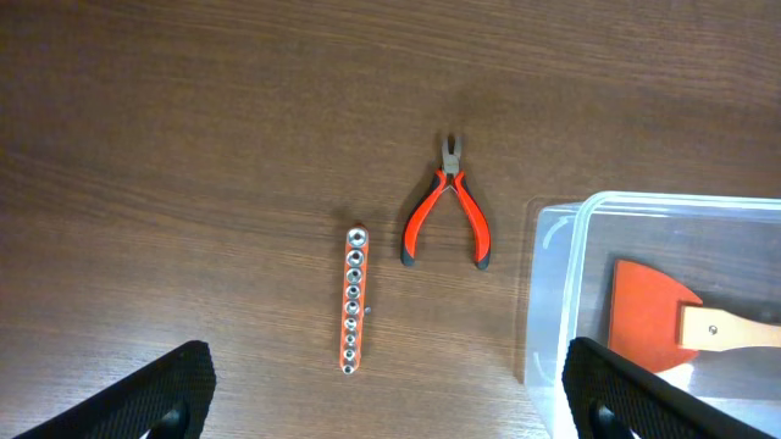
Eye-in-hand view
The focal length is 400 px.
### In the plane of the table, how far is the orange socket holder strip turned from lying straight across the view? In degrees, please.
86 deg

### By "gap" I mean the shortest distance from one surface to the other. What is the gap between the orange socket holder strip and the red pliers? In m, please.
0.027 m

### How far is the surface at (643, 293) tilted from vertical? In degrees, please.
78 deg

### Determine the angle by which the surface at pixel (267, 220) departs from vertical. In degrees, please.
90 deg

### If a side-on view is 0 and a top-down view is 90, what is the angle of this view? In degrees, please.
88 deg

